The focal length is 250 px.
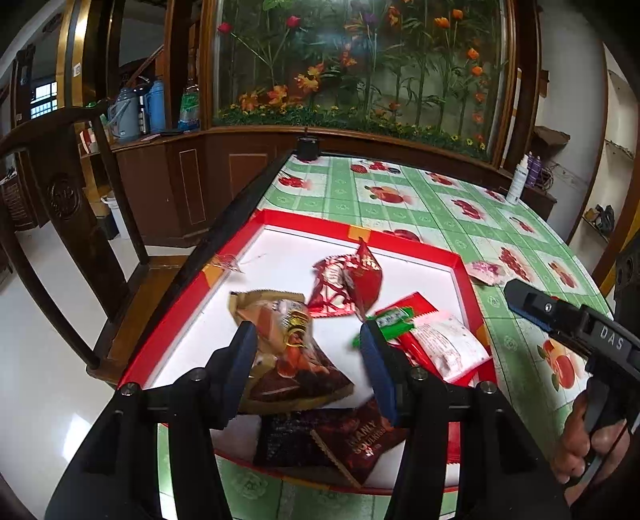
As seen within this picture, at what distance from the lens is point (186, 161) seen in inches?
46.96

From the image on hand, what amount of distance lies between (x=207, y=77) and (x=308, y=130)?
658 mm

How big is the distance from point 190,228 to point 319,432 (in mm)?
1536

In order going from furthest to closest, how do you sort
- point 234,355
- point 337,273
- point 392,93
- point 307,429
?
point 392,93, point 337,273, point 307,429, point 234,355

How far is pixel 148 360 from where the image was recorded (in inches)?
5.36

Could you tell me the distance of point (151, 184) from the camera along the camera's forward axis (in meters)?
1.19

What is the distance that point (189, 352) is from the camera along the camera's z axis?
166 millimetres

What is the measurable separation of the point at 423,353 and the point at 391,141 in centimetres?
127.7

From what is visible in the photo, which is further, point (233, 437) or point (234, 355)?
point (233, 437)

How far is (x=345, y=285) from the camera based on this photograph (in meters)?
0.20

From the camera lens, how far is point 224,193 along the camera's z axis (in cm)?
138.9

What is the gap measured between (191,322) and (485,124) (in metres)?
1.76

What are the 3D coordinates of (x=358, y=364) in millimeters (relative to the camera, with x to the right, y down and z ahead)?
(38, 78, 174)

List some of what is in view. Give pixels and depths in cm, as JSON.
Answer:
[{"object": "green fruit-print tablecloth", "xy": [400, 200], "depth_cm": 44.8}, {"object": "red-rimmed box", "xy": [420, 248], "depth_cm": 27.8}, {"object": "brown packet", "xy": [288, 352], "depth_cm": 13.8}]

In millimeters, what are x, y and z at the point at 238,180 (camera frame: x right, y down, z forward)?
(-404, -476, 1337)

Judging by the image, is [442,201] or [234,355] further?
[442,201]

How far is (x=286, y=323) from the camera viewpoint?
6.08 inches

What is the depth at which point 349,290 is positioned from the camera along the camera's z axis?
196 mm
